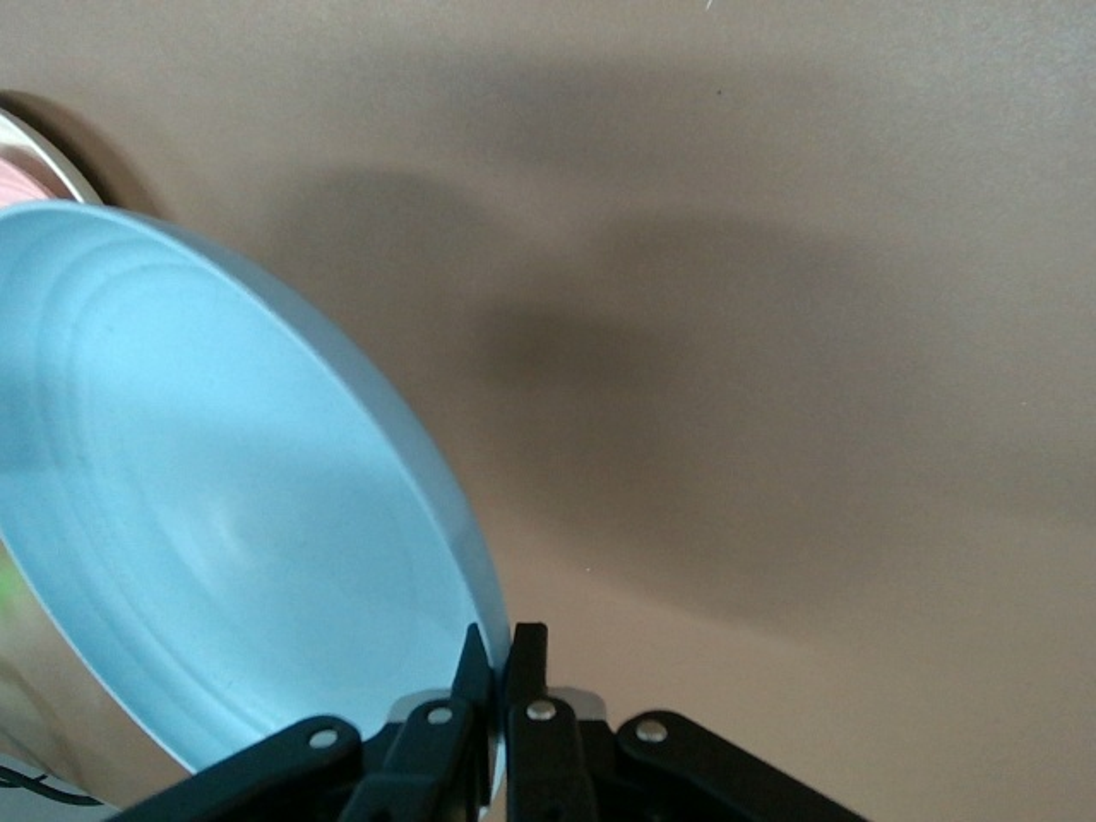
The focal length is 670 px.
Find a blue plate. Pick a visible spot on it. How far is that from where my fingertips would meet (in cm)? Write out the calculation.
Where the fingertips would meet: pixel (508, 655), depth ~ 16.4 cm
Blue plate: pixel (237, 523), depth ~ 19.9 cm
Ahead = object depth - fingertip depth = 19.9 - 16.4 = 3.5 cm
Right of the fingertips ~ -8.4 cm
Down from the fingertips ~ -2.7 cm
Distance = sqrt(ahead**2 + right**2 + down**2) = sqrt(3.5**2 + (-8.4)**2 + (-2.7)**2) = 9.5 cm
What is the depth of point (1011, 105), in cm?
22.3
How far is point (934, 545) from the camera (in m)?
0.298
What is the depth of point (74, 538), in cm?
21.1
